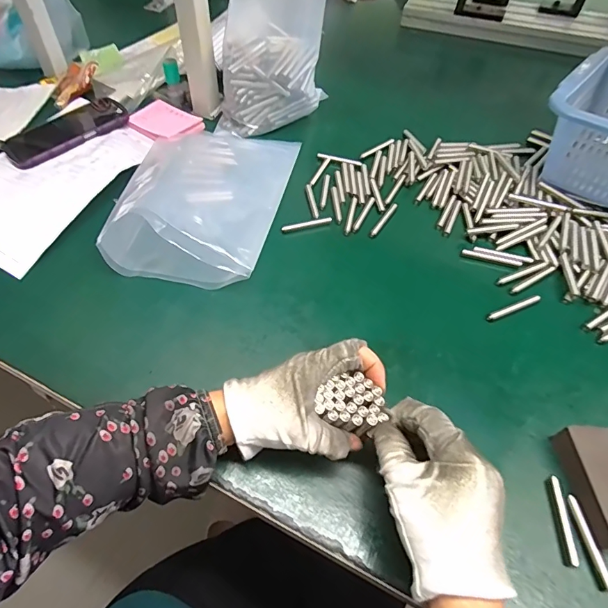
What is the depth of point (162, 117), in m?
0.607
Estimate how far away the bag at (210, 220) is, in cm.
50.2
